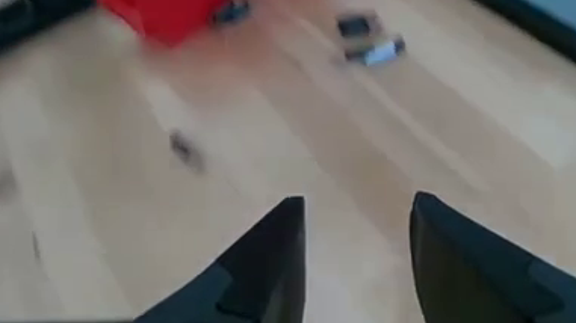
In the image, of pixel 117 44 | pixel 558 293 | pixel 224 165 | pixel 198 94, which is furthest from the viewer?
pixel 117 44

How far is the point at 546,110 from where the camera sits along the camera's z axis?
1.327ft

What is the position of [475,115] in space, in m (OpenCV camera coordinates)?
(0.163, -0.040, 0.417)

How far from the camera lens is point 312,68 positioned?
1.589ft

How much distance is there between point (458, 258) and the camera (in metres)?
0.079

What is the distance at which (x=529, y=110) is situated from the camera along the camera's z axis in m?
0.408

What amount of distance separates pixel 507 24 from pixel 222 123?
0.294m

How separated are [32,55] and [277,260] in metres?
0.608

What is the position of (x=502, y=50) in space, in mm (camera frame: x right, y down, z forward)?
(204, -105, 451)

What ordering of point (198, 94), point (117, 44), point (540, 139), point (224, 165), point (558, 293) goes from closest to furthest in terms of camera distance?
1. point (558, 293)
2. point (540, 139)
3. point (224, 165)
4. point (198, 94)
5. point (117, 44)

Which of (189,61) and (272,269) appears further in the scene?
(189,61)

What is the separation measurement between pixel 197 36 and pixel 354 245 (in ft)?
1.005

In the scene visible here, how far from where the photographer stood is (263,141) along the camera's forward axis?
44.6 cm

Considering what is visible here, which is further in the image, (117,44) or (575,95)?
(117,44)

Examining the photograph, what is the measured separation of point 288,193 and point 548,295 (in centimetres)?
34.8

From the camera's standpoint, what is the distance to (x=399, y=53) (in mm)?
473

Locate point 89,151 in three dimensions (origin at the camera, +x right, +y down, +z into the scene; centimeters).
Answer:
(-19.0, -1.0, 48.1)

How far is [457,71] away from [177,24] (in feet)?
0.968

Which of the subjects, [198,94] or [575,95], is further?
[198,94]

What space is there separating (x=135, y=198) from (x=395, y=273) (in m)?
0.232

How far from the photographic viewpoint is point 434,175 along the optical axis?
39.2 cm

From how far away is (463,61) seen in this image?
0.453 metres

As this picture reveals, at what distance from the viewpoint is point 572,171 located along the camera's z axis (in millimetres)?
371
